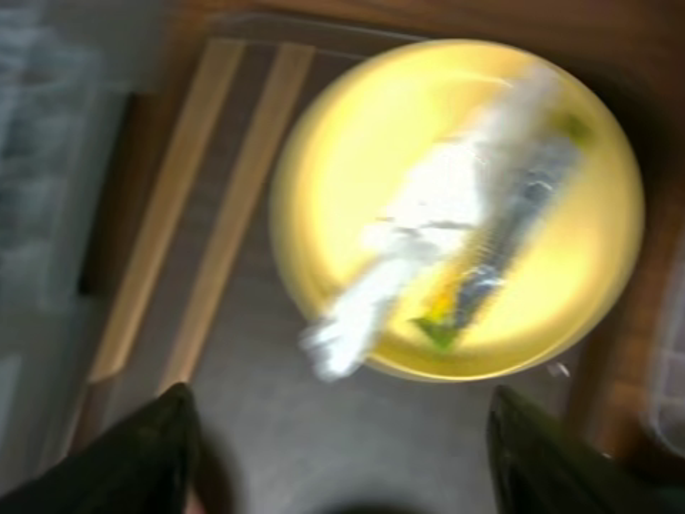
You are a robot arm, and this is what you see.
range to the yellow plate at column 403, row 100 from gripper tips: 0.22 m.
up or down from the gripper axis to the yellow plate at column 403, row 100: Up.
